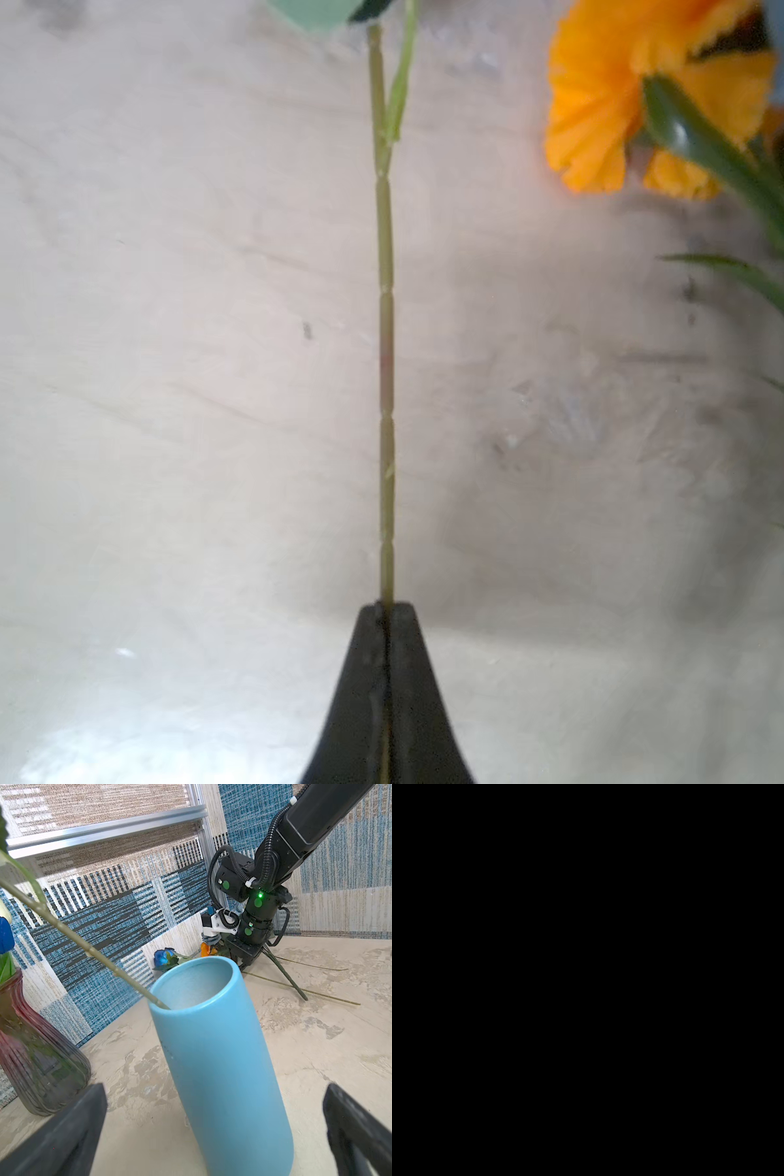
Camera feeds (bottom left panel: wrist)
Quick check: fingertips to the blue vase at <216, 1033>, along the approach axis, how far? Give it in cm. 4.8 centimeters
